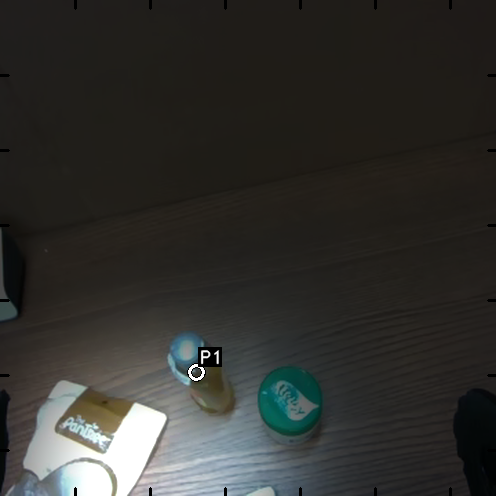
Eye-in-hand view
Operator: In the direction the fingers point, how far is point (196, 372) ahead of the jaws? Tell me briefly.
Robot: Point (196, 372) is 26.3 centimeters ahead.
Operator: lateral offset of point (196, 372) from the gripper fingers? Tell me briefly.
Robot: Estimate: 4.6 centimeters left.
